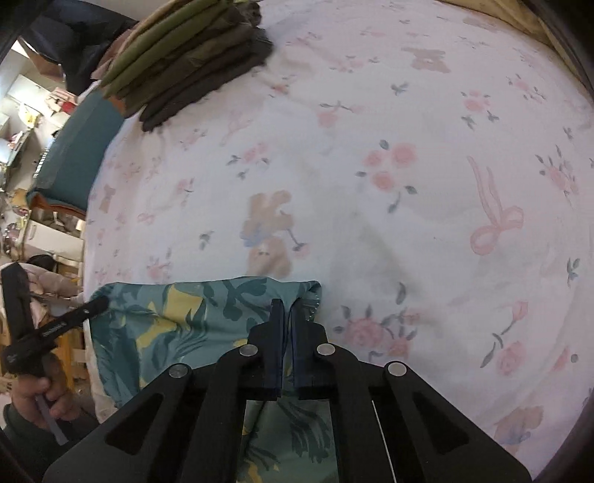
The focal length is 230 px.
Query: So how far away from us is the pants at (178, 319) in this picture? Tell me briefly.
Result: Looks like 17 centimetres.
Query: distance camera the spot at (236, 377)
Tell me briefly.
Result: I'd estimate 6 centimetres.
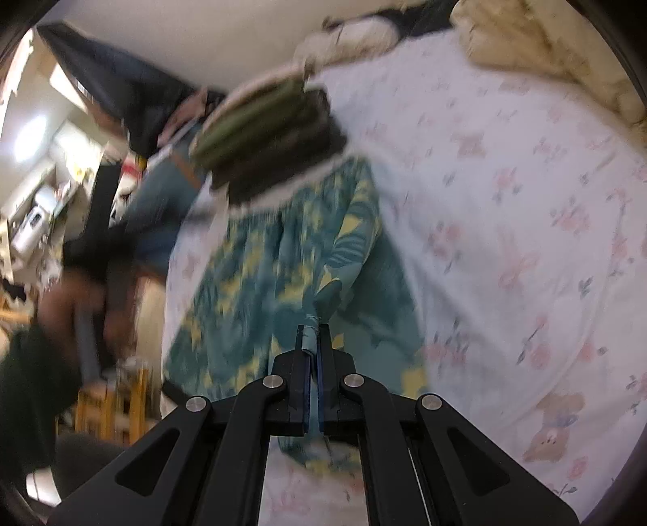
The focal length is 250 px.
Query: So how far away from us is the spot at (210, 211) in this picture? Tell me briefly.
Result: Looks like 60 centimetres.
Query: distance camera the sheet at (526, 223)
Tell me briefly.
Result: I'd estimate 18 centimetres.
